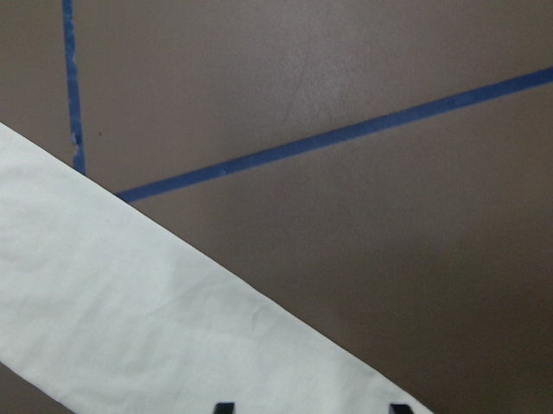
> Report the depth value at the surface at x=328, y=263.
about 0.256 metres
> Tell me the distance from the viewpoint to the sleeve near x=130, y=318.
about 0.273 metres
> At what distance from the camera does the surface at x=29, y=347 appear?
about 0.282 metres
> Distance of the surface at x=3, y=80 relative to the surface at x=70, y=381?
about 0.259 metres
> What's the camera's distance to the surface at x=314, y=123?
about 0.279 metres
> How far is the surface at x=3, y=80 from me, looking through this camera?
about 0.344 metres
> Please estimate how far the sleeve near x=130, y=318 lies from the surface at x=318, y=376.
about 0.132 metres
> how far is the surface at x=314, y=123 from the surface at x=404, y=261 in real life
about 0.111 metres
